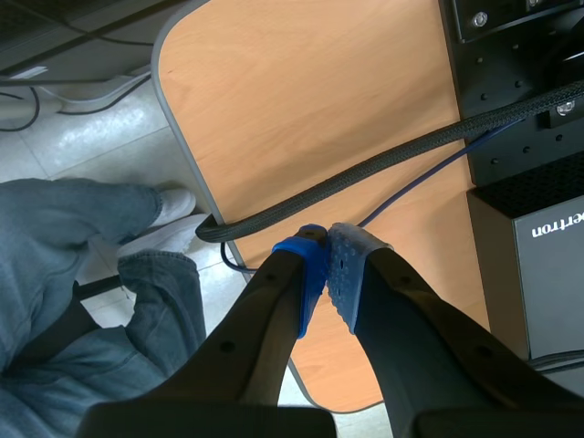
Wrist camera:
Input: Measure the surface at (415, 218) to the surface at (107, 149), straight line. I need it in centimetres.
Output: 95.1 cm
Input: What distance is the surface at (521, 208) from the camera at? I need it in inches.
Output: 11.2 in
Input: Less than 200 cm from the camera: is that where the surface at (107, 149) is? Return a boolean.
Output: true
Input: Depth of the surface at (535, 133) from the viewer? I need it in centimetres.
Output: 31.9 cm
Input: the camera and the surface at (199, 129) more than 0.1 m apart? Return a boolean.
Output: true
